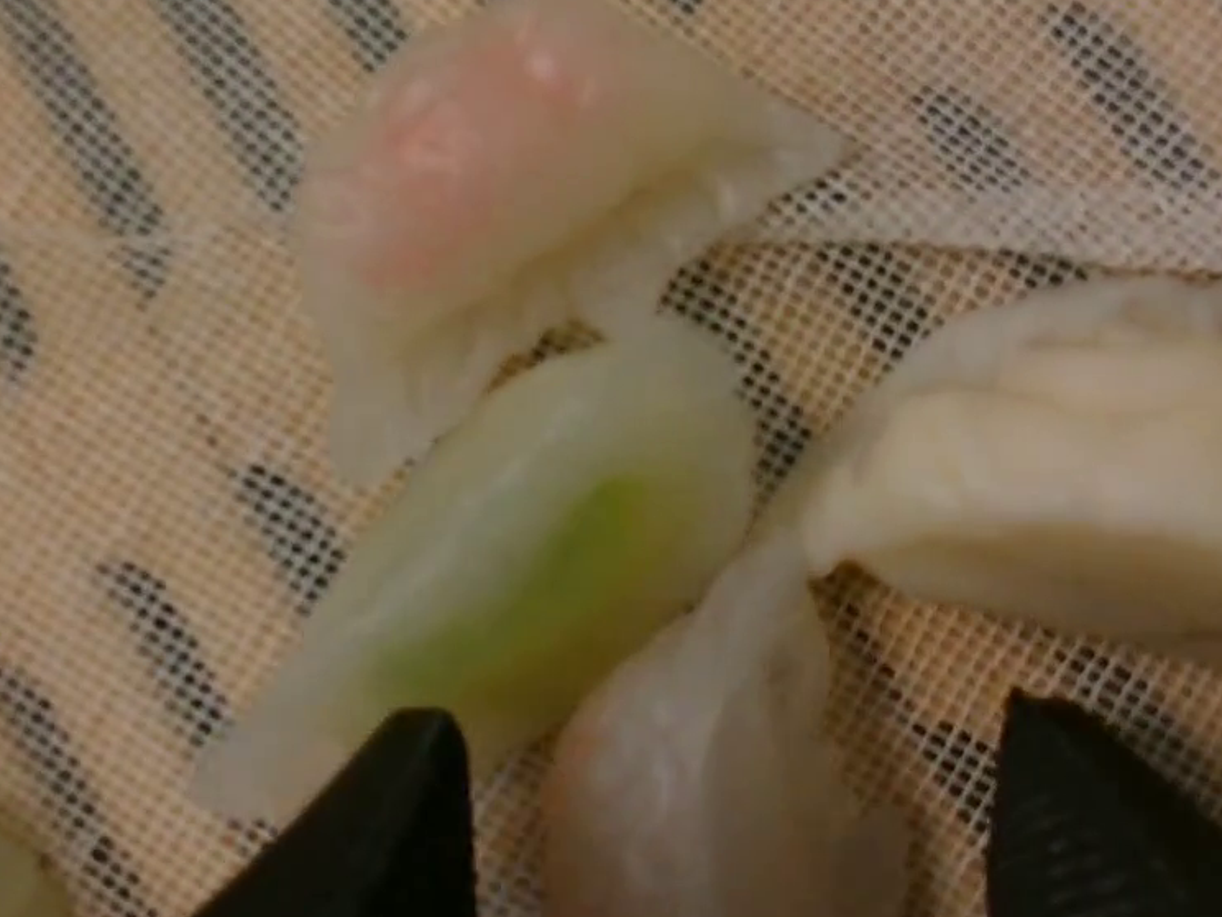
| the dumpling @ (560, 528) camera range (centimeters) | 12 |
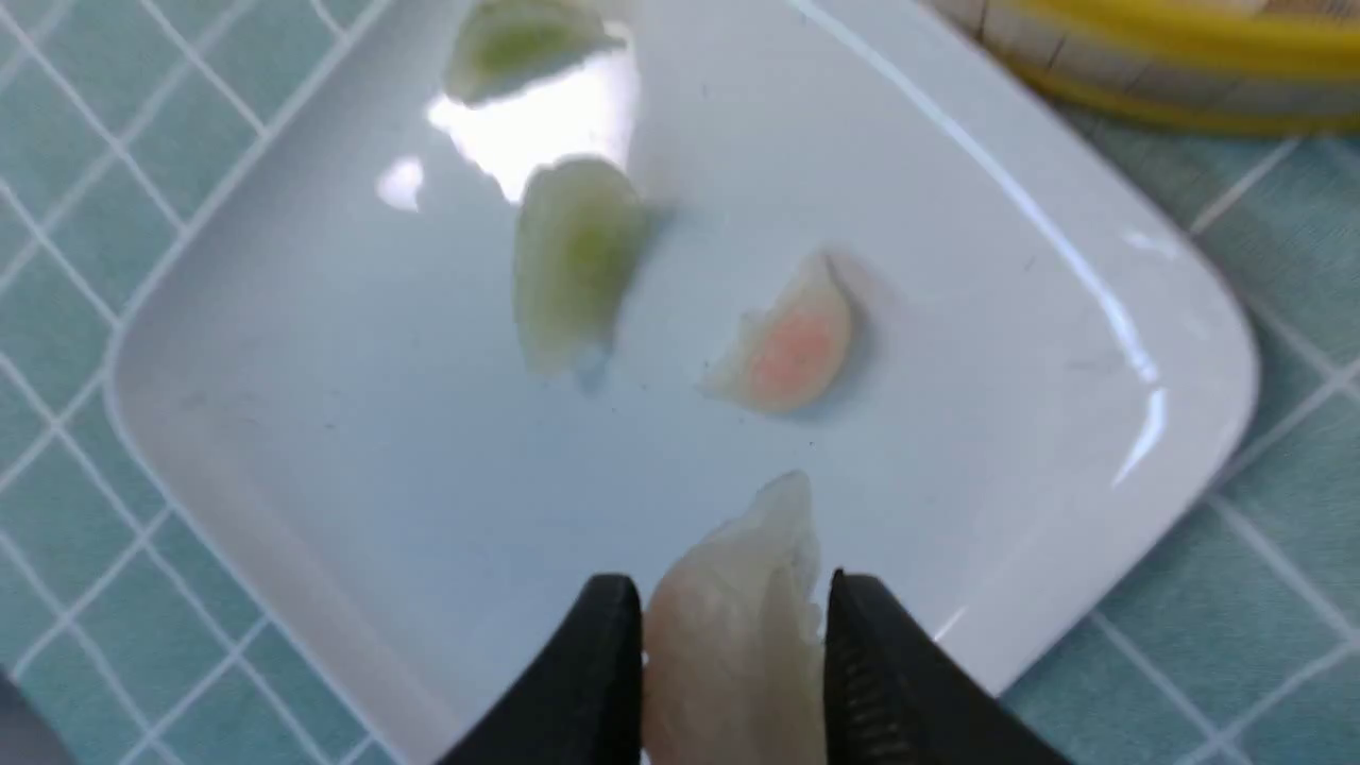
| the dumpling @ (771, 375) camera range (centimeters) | 27 |
